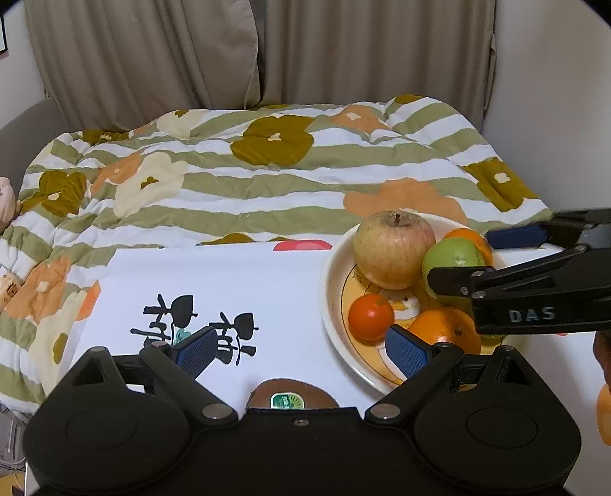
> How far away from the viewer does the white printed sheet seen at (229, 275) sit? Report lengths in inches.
Roughly 11.3 in.
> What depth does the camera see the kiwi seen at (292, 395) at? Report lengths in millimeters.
Roughly 169 mm.
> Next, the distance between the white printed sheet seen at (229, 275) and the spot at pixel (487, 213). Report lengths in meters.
Roughly 0.613 m.
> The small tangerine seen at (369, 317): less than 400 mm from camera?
Yep.
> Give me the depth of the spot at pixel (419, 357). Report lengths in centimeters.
Roughly 10.0 cm.
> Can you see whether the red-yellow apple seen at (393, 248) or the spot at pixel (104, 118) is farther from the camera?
The spot at pixel (104, 118).
